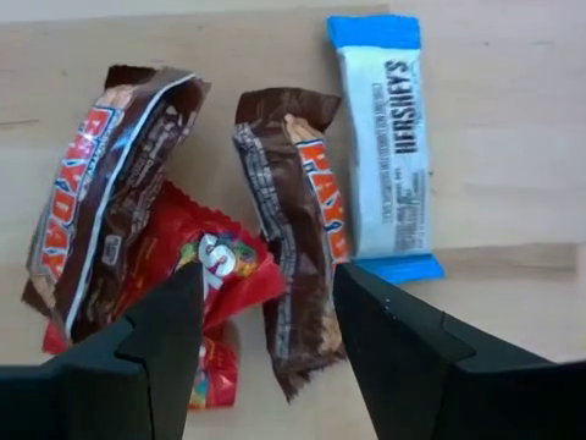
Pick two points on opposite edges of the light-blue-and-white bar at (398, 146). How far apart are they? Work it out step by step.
Actual span ≈ 2.6 cm
Endpoints: (351, 150), (428, 144)
Span in pixels = sqrt((428 - 351)^2 + (150 - 144)^2) = 77 px
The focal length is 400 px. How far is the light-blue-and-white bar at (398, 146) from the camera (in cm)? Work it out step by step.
Depth = focal length * actual span / span in pixels = 400 * 2.6 / 77 = 13.5 cm
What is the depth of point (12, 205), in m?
0.145
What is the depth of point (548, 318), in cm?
14.7
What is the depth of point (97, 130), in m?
0.120
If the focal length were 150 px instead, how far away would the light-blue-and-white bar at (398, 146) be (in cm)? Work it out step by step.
Depth = focal length * actual span / span in pixels = 150 * 2.6 / 77 = 5.1 cm
